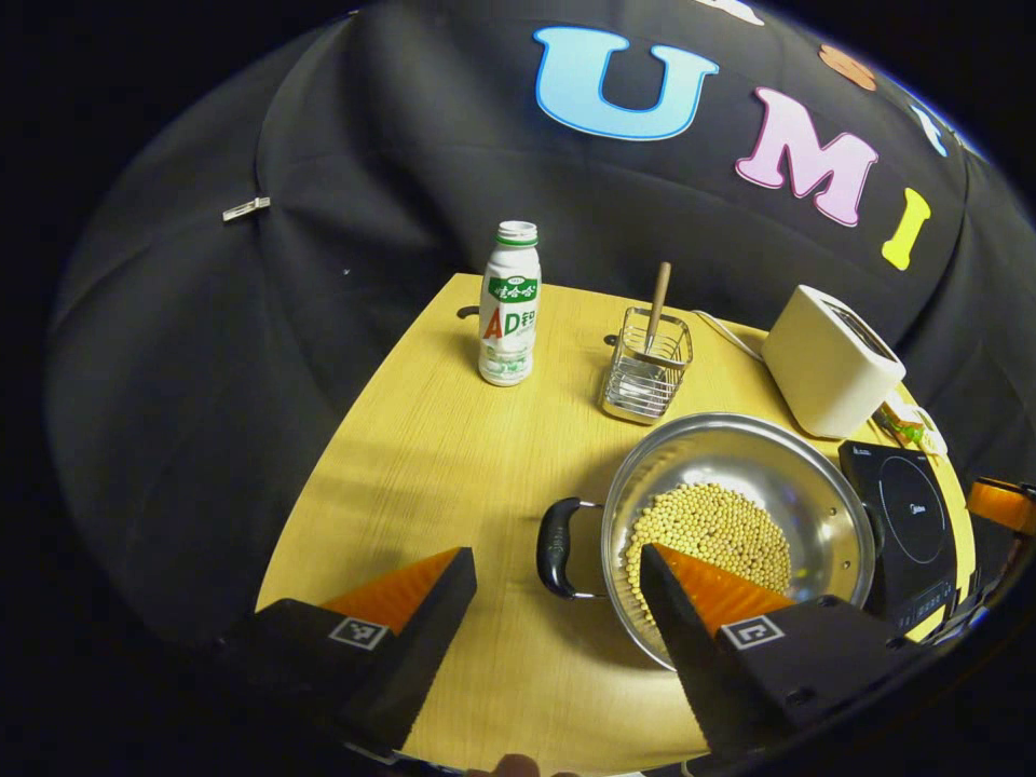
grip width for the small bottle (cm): 5.6
